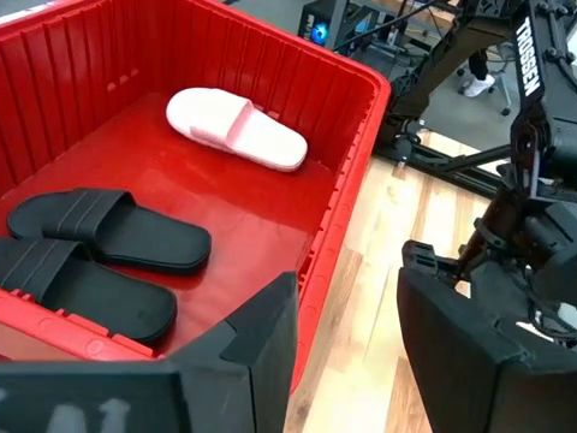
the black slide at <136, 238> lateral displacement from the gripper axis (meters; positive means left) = 0.239
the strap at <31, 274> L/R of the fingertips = left
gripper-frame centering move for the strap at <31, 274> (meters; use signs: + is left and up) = 0.301, -0.131
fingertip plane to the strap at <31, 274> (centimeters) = 25.3
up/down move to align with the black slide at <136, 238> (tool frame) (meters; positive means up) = -0.134
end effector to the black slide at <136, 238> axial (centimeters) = 35.6
